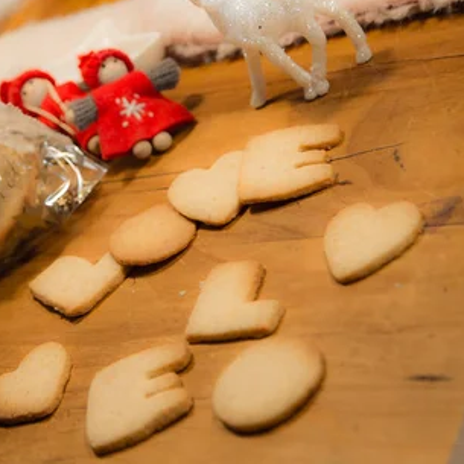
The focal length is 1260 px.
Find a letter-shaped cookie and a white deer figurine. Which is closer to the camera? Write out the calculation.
Letter-shaped cookie: at (137, 397), depth ≈ 44.3 cm
White deer figurine: at (262, 14), depth ≈ 51.7 cm
Comparison: 44.3 < 51.7
Answer: letter-shaped cookie
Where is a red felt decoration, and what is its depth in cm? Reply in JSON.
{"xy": [133, 114], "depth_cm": 56.2}
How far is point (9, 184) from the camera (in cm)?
54.1
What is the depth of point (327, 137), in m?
0.498
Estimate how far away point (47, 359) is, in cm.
48.0
